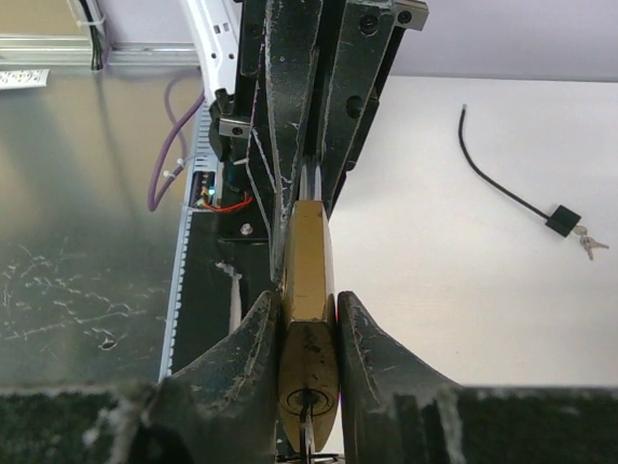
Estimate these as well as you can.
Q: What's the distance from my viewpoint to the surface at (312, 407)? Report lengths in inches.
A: 5.2 inches.
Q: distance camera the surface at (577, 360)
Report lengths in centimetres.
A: 49.9 centimetres.
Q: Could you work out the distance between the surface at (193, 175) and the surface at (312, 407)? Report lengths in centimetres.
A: 53.3 centimetres.
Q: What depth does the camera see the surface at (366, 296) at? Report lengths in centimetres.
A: 53.5 centimetres.
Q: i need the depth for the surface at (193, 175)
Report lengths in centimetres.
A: 62.6 centimetres.
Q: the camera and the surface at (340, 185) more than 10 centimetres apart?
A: Yes.
